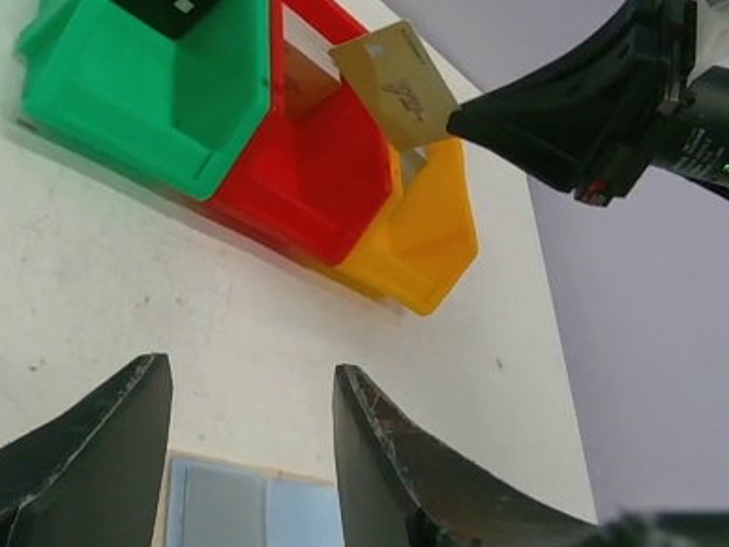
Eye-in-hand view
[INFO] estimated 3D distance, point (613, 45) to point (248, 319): 256 millimetres.
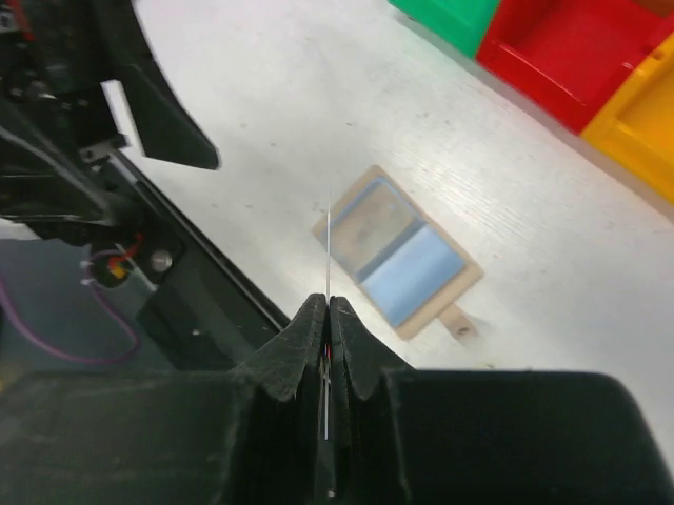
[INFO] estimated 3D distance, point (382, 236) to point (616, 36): 281 millimetres.
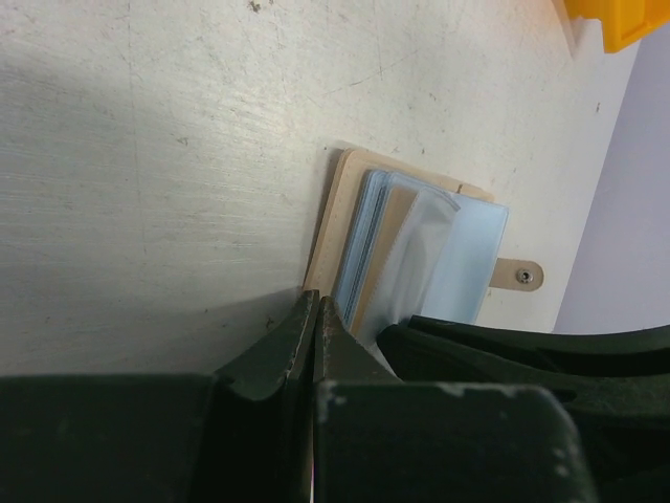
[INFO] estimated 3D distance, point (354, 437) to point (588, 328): 781 millimetres.
